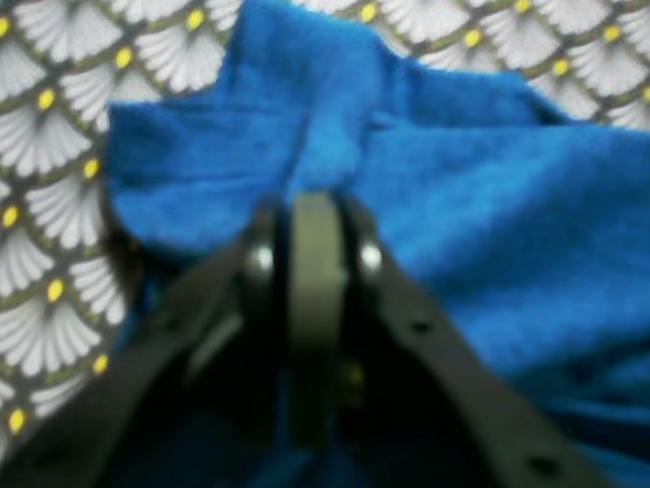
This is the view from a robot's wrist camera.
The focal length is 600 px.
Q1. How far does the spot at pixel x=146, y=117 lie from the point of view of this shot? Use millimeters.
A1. About 188 mm.

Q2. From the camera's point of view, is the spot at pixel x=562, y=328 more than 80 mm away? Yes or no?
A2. Yes.

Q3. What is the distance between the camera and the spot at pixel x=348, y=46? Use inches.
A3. About 8.0 in.

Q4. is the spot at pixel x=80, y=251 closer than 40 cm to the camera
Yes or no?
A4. Yes.

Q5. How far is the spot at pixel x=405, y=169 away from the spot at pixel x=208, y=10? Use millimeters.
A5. About 88 mm.

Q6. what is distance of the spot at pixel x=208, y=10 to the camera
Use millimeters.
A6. About 210 mm.

